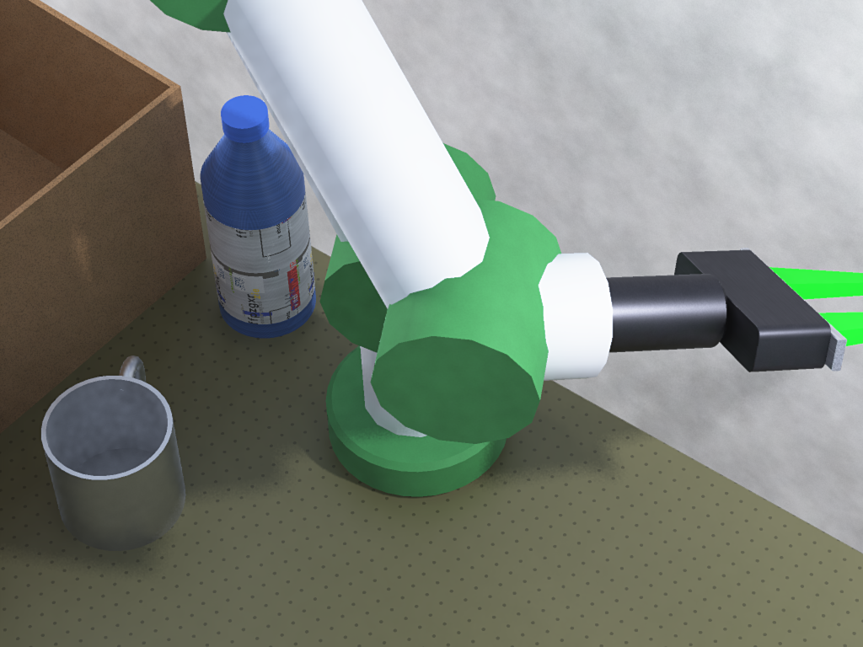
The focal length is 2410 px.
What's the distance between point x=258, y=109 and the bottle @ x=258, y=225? 0.08 meters
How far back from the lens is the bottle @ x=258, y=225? 1.57 meters
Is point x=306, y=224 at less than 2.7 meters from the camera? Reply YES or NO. YES
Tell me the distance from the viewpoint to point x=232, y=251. 1.59 meters
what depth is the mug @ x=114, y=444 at 1.59 meters
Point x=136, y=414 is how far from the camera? 1.56 meters
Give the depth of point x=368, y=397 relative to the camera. 1.55 meters
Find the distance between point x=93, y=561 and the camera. 1.54 meters
